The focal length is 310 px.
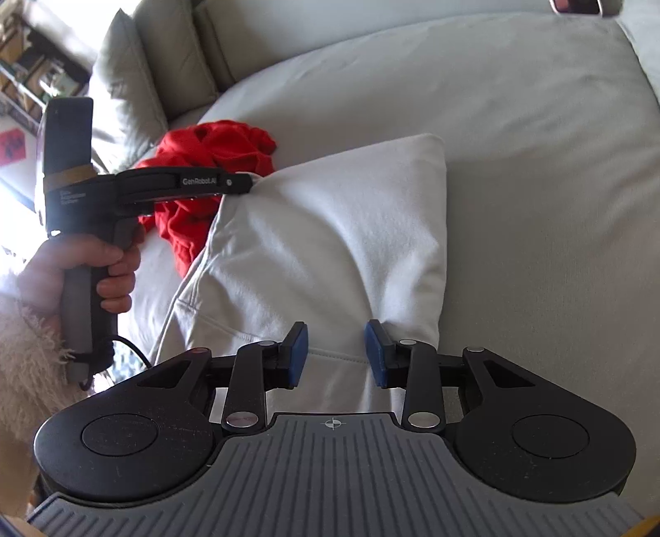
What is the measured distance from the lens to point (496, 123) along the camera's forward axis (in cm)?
20.6

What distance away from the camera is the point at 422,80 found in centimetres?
27.8

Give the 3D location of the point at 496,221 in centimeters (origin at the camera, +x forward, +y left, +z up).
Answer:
(16.6, -9.5, 2.5)

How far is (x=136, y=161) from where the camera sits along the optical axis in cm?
74.9

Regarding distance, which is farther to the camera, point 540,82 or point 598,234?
point 540,82

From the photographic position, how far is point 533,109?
193 mm

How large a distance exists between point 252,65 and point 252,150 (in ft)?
1.60

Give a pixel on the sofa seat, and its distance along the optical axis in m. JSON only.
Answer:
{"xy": [536, 165], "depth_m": 0.171}

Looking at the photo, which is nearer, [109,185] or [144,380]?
[144,380]

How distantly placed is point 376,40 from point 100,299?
471mm

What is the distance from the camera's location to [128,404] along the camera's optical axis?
0.181ft

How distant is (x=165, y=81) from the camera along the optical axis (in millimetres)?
641

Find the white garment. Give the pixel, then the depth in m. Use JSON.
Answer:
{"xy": [330, 247], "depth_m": 0.168}

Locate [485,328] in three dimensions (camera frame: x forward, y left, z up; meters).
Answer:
(0.138, -0.073, -0.032)

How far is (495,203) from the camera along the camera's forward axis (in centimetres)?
17.3

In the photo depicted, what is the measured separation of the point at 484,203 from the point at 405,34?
33.5 cm

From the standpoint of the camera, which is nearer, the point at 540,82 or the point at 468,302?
the point at 468,302

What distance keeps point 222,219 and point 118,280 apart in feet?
0.29

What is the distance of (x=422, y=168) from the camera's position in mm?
159
